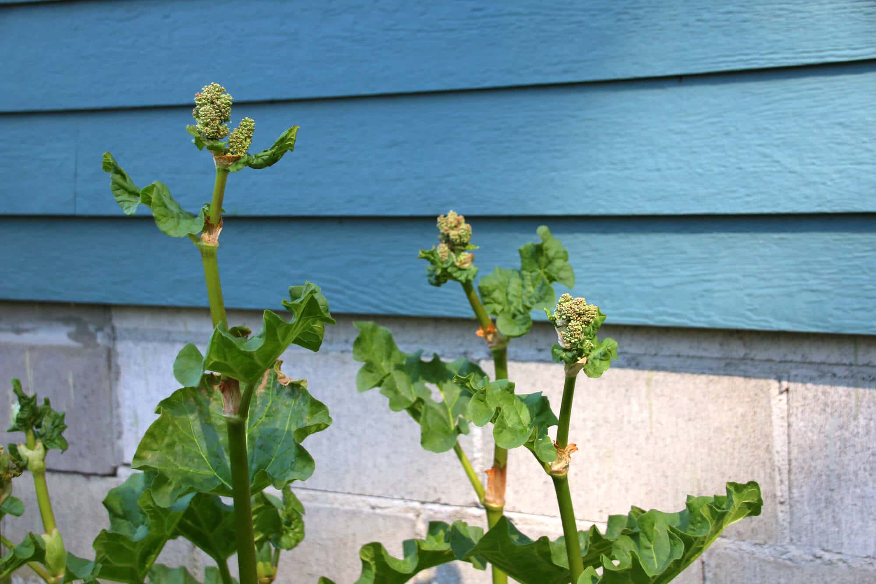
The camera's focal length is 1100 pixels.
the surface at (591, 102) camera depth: 1.38 meters
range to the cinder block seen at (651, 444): 1.42 meters
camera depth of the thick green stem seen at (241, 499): 0.99 meters
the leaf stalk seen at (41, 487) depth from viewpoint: 1.19 meters
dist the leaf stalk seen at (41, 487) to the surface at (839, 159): 0.97 meters
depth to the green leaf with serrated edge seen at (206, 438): 1.04 meters
